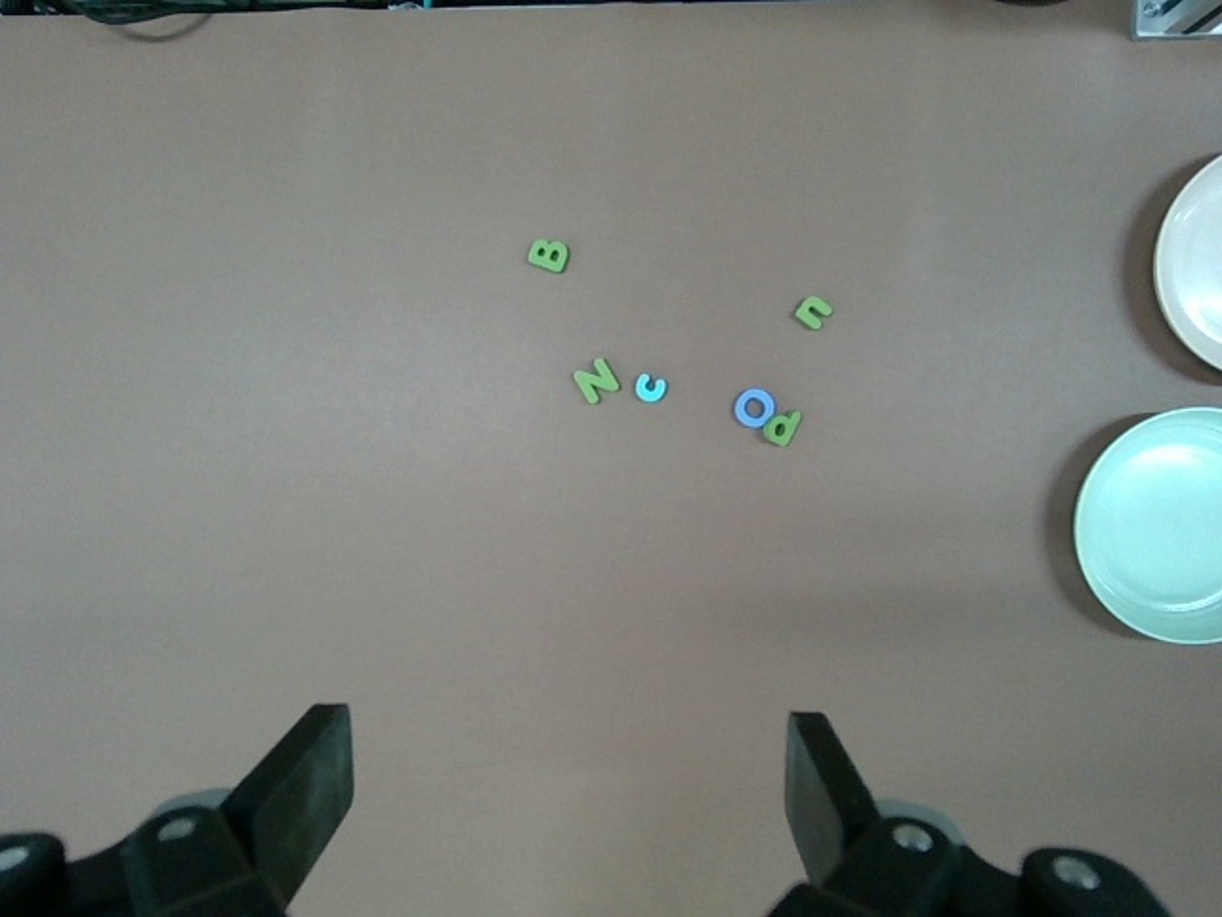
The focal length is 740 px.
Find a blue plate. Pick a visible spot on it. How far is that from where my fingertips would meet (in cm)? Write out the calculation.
Where the fingertips would meet: pixel (570, 746), depth: about 16.4 cm
Blue plate: pixel (1148, 520), depth: about 63.3 cm
Forward = object depth - fingertip depth = 63.3 - 16.4 = 46.9 cm
Right of the fingertips: about 46.9 cm
Down from the fingertips: about -1.6 cm
Total distance = sqrt(forward^2 + right^2 + down^2) = sqrt(46.9^2 + 46.9^2 + (-1.6)^2) = 66.3 cm
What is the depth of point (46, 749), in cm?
67.2
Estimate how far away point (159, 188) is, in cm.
64.8
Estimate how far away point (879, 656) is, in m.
0.648
